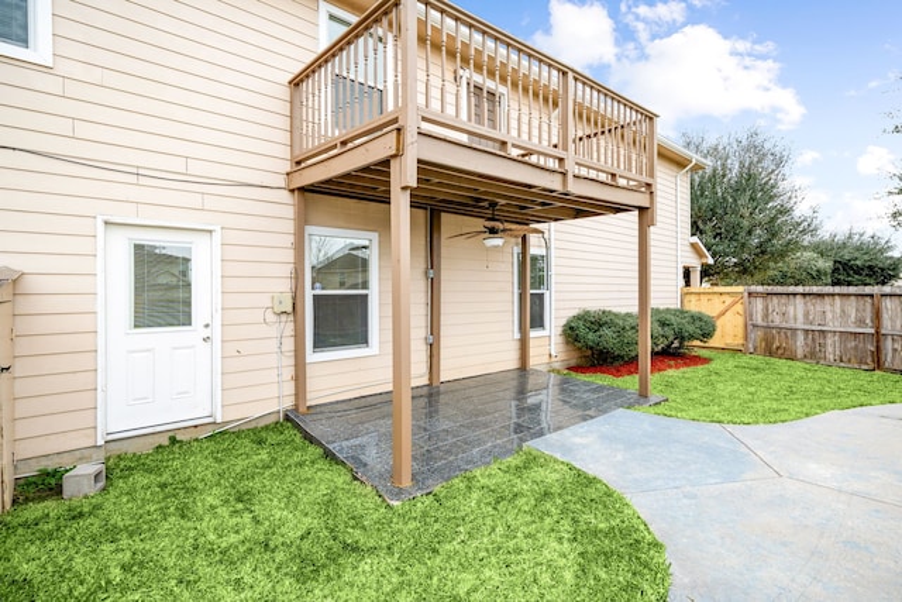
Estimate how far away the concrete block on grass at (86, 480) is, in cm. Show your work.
Edge pixels: (61, 481), (105, 481)
True span ≈ 32.7 cm
Span in the image = 105 − 61 = 44 px
Focal length ≈ 420 px
Distance from the camera = focal length × true span ÷ span in the image = 420 × 32.7 ÷ 44 = 312.1 cm
